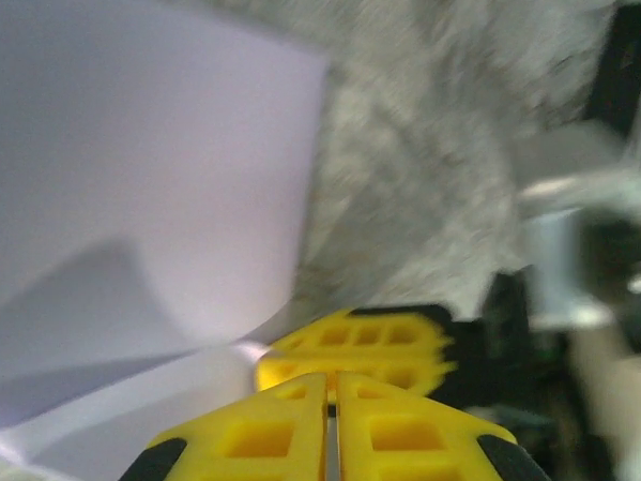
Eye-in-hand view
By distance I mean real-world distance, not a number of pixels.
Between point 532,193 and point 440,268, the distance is 14.9 cm.
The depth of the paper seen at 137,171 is 11.0 cm.
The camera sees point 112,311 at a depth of 11.3 cm.
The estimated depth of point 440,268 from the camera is 23.8 cm.
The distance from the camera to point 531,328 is 13.4 cm.
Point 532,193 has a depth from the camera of 9.3 cm.
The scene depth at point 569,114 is 34.3 cm.
